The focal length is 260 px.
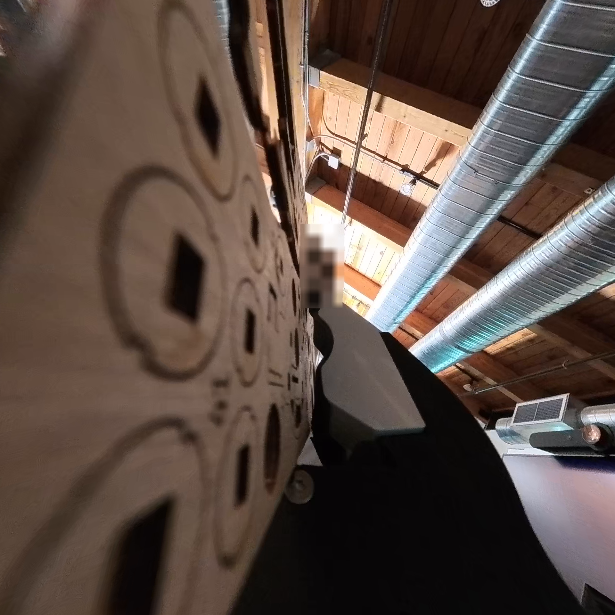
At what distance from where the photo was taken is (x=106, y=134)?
2.8cm

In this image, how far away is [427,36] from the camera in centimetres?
185.2

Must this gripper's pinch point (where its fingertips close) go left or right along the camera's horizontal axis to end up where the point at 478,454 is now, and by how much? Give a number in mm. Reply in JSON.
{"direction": "right", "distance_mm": 40}

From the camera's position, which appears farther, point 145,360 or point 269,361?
point 269,361

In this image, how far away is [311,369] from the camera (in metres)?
0.13

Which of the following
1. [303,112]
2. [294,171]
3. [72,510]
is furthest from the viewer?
[303,112]

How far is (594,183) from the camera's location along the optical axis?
1.59 meters

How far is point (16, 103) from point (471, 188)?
218.2 cm

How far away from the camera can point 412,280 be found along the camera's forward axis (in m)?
2.66

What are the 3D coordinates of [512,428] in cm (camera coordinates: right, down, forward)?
(249.0, 146.9, 312.6)

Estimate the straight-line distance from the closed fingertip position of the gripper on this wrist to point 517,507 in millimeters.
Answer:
123

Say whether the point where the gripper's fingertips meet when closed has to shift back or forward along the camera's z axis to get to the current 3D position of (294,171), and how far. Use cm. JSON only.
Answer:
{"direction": "back", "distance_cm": 5.1}

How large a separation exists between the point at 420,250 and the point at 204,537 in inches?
101.72

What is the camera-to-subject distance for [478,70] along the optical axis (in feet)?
5.93

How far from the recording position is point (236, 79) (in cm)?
4.7

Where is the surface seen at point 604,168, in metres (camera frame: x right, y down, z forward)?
(1.864, -0.871, 1.619)

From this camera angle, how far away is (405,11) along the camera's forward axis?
183.4cm

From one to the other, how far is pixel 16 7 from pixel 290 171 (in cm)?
261.9

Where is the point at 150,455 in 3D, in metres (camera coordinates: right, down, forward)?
(-0.017, 0.016, 0.027)

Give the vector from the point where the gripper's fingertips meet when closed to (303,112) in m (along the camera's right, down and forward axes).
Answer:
(-0.039, -1.795, 2.238)

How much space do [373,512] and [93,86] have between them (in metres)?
0.07

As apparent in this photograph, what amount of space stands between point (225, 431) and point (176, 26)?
0.06 meters

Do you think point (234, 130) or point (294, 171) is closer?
point (234, 130)

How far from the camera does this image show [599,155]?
5.457 ft

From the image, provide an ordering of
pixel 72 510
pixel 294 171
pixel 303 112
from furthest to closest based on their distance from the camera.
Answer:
1. pixel 303 112
2. pixel 294 171
3. pixel 72 510
